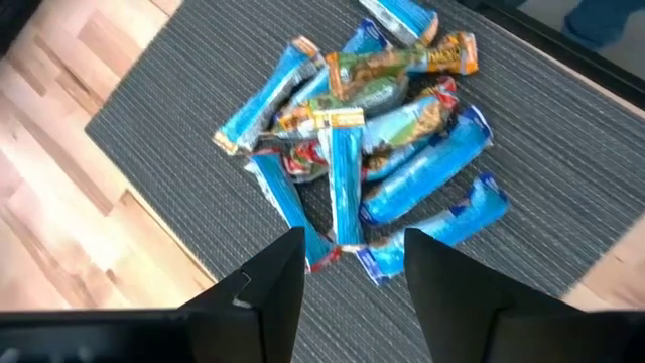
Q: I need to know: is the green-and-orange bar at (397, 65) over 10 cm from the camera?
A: Yes.
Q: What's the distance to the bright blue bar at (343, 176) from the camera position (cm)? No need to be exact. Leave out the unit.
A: 26
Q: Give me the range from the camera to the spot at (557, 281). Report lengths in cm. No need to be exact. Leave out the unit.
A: 26
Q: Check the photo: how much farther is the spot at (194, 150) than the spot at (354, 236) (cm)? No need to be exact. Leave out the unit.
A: 7
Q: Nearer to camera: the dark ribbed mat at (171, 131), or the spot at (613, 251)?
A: spot at (613, 251)
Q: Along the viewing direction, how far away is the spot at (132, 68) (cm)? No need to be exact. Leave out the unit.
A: 38
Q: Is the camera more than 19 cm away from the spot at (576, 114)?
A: Yes.
